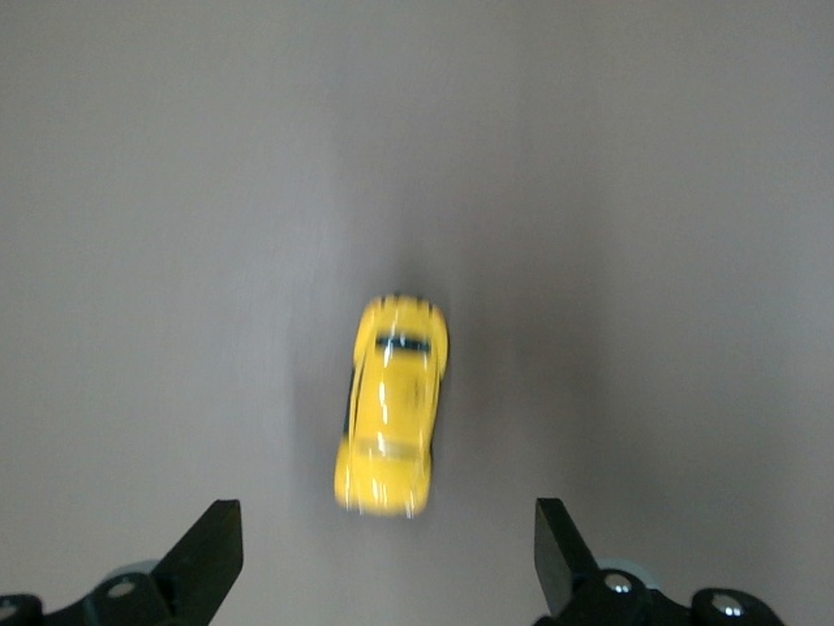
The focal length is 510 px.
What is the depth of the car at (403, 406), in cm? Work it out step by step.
True size ≈ 4.0 cm
Endpoints: (349, 399), (435, 411)
Size in the image = √((435 - 349)² + (411 - 399)²) = 87 px
Distance from the camera = focal length · true size / size in the image = 510 · 4.0 / 87 = 23.4 cm
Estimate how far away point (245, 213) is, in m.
0.258
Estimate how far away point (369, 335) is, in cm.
23.4
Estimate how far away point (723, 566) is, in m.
0.277
